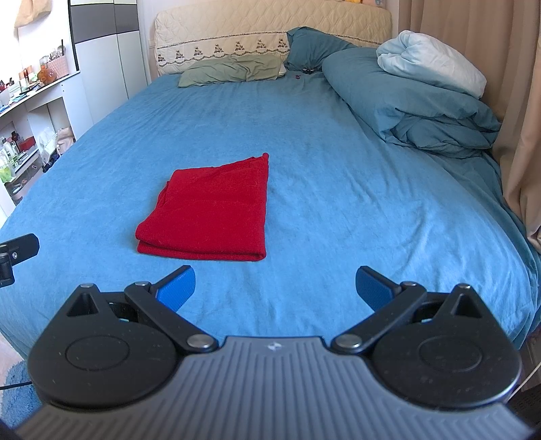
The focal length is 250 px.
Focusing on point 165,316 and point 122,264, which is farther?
point 122,264

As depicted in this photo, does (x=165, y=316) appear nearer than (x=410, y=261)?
Yes

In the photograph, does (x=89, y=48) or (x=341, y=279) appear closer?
(x=341, y=279)

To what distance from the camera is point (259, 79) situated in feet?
4.31

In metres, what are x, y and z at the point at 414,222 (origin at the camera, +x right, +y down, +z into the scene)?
(0.299, 0.025, 0.475)

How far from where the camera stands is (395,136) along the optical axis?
0.71m

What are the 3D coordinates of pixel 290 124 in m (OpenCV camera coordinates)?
(0.057, -0.306, 0.847)

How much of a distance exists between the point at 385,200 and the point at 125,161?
737 mm

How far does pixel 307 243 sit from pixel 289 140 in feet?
1.37

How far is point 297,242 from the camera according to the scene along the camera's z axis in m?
0.44

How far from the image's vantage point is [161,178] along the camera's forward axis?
595 millimetres

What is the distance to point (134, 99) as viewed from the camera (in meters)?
1.18

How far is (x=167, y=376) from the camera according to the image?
43 millimetres

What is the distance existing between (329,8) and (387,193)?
5.274ft

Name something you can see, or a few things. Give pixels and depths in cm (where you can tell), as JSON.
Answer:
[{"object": "red garment", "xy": [210, 210]}, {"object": "bunched blue duvet", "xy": [416, 112], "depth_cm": 65.1}]

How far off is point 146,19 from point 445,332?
235.2 centimetres

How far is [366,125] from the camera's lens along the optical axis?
0.83 metres

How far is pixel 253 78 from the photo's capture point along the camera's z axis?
4.272ft
